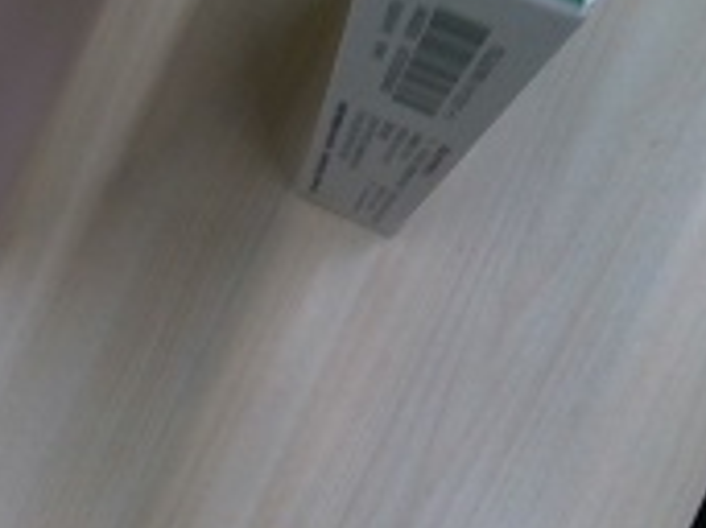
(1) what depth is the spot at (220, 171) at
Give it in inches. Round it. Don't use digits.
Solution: ten inches
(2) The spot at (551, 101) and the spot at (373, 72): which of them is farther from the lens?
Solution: the spot at (551, 101)
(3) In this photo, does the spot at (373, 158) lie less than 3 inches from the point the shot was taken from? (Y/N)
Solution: N
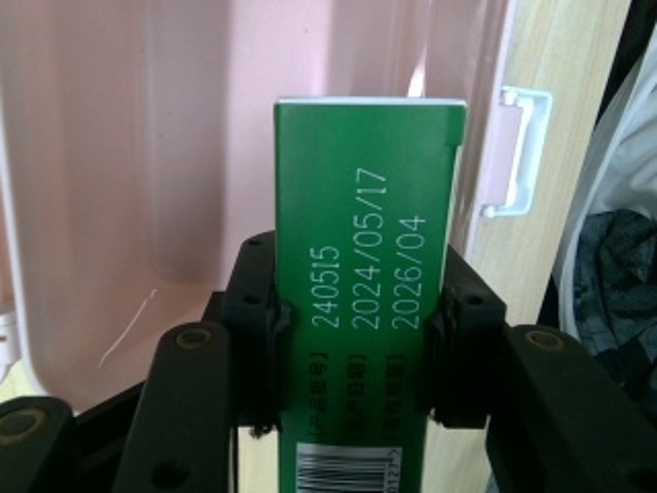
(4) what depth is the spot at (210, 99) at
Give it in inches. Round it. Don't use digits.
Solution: ten inches
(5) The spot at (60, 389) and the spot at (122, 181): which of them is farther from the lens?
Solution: the spot at (122, 181)
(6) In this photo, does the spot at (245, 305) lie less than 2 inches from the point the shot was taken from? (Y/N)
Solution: N
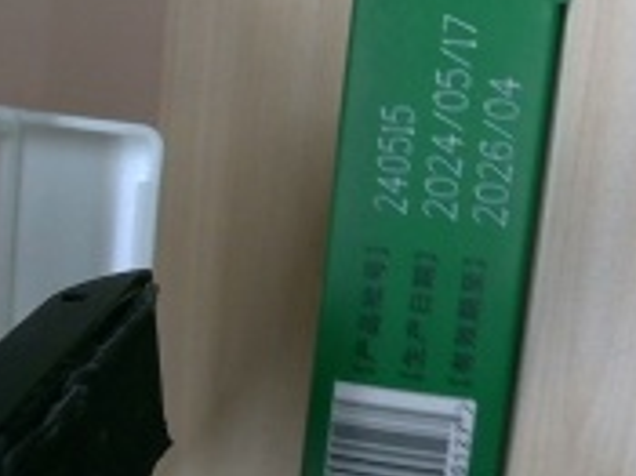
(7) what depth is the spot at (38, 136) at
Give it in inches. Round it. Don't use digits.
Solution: six inches
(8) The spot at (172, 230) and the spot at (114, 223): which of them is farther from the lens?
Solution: the spot at (172, 230)
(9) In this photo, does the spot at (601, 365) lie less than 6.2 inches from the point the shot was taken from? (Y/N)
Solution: N
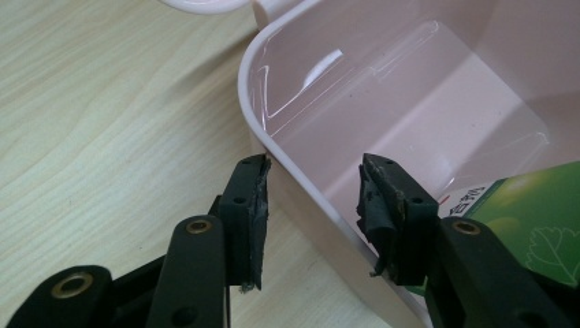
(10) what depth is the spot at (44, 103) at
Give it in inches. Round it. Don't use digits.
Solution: eight inches
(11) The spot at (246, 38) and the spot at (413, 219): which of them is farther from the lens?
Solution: the spot at (246, 38)
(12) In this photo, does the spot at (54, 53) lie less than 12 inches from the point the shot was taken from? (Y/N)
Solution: Y
